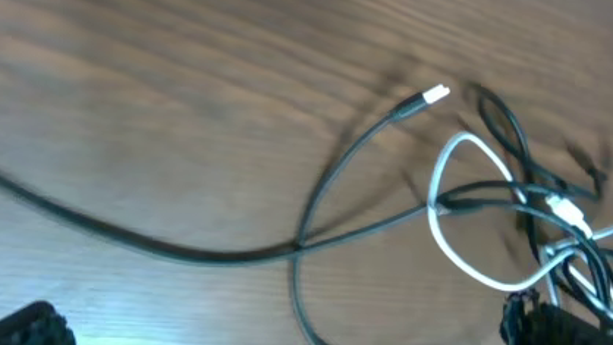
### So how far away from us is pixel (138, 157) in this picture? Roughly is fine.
10 in

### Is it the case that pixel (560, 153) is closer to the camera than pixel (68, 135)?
no

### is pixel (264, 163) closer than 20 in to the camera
yes

